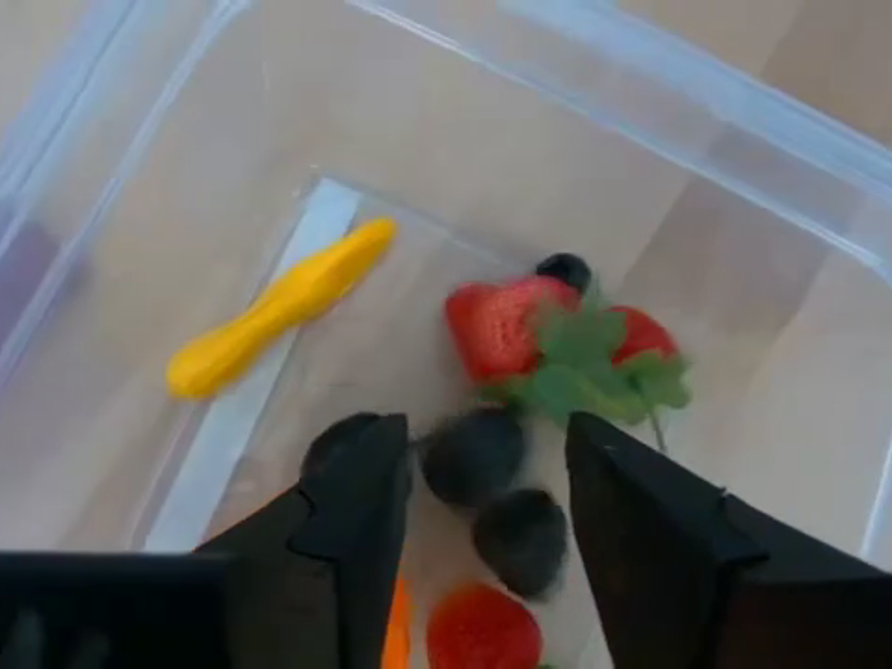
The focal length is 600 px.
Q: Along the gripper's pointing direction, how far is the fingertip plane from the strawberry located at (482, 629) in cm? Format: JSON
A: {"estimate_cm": 0.8}
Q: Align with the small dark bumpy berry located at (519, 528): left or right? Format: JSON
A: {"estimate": "right"}
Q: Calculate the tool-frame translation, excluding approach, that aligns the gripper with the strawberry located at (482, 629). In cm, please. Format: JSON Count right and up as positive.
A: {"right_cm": 0.3, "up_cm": -5.2}
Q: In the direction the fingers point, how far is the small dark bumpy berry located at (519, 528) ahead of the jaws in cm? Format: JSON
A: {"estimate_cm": 1.4}
